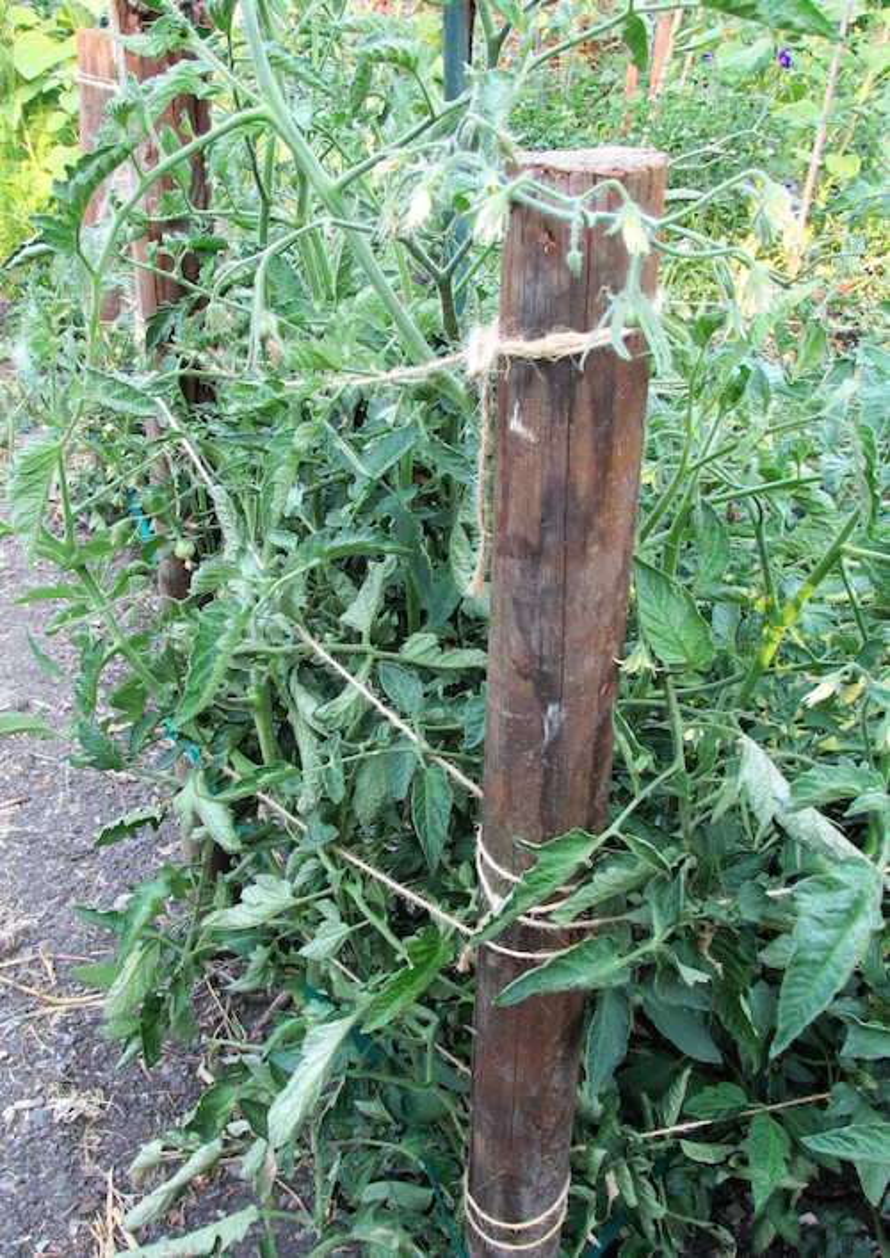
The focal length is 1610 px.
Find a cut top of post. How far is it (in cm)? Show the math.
Pixel: (595, 161)
Edge pixels: (515, 161), (666, 161)
Size in pixels = 666 - 515 = 151 px
Physical size ≈ 7.6 cm
Distance from the camera = focal length * physical size / size in pixels = 1610 * 7.6 / 151 = 81.0 cm
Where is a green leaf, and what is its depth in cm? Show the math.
Pixel: (826, 943)
Edge pixels: (776, 1054), (862, 862)
Size in pixels = sqrt((862 - 776)^2 + (1054 - 862)^2) = 210 px
Physical size ≈ 10.4 cm
Distance from the camera = focal length * physical size / size in pixels = 1610 * 10.4 / 210 = 79.7 cm
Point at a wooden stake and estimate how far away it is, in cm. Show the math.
Pixel: (91, 123)
Edge pixels: (88, 27), (105, 322)
Size in pixels = sqrt((105 - 88)^2 + (322 - 27)^2) = 295 px
Physical size ≈ 37.8 cm
Distance from the camera = focal length * physical size / size in pixels = 1610 * 37.8 / 295 = 206.3 cm
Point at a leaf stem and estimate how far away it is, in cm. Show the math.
Pixel: (792, 612)
Edge pixels: (734, 705), (857, 513)
Size in pixels = sqrt((857 - 734)^2 + (705 - 513)^2) = 228 px
Physical size ≈ 13.4 cm
Distance from the camera = focal length * physical size / size in pixels = 1610 * 13.4 / 228 = 94.6 cm
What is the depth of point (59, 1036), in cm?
164.7
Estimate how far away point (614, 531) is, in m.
0.89
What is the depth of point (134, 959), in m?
1.24
